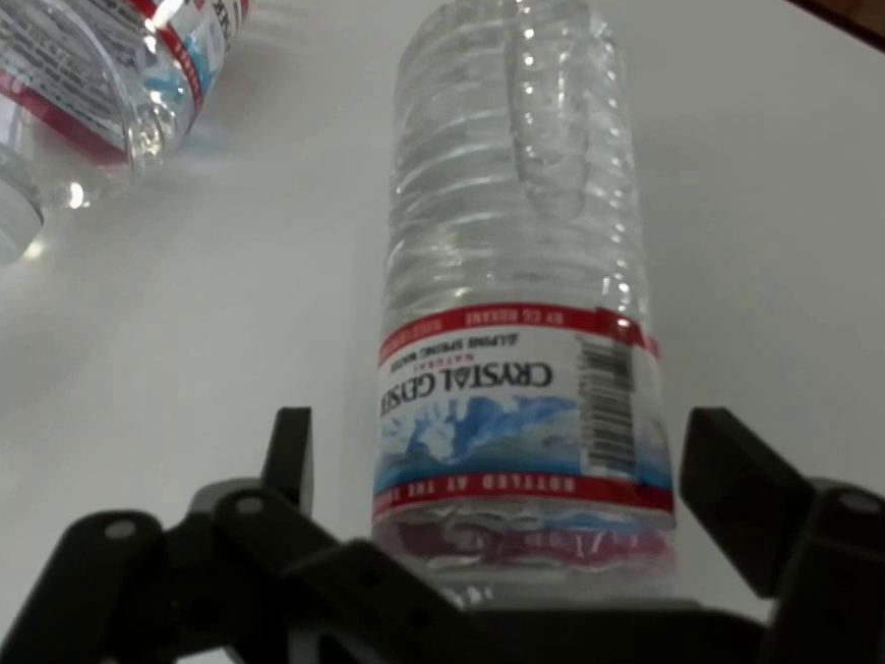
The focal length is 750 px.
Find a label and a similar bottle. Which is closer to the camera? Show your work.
Label: pixel (522, 421), depth ≈ 14.5 cm
Similar bottle: pixel (69, 64), depth ≈ 17.7 cm
Comparison: 14.5 < 17.7
Closer to the camera: label
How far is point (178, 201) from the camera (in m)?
0.23
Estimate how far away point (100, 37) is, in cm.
17.8
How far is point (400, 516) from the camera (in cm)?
15.0
